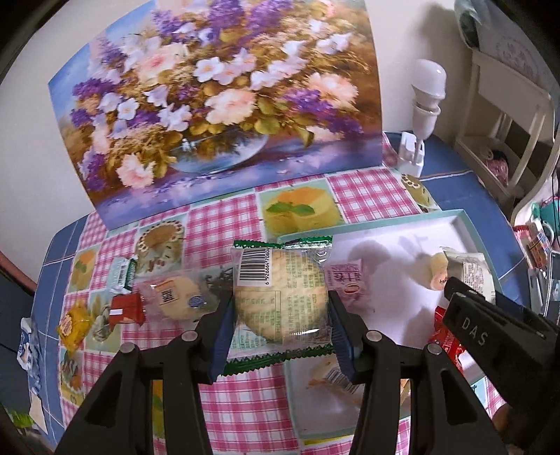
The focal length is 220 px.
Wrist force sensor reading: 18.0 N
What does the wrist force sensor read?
The wrist force sensor reads 18.0 N.

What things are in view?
A white bin with packaged items in it, a clear pack of round biscuits, other small packets, a patterned tablecloth, a floral picture and a black gripper.

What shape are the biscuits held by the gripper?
They are round.

Depth check: is the spot at (305, 353) in front of the spot at (319, 400) from the camera's point of view? (Y/N)
Y

From this vantage point, how far off is the spot at (206, 126), in millimeters?
About 278 millimetres

The checked cloth at (224, 224): less than 160 millimetres from camera? (Y/N)
N

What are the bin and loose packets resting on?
A patterned tablecloth

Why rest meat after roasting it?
Resting lets the juices settle back through the meat, so less runs out when it is cut.

Depth of the point at (436, 273) from the viewer, in millimeters?
About 194 millimetres

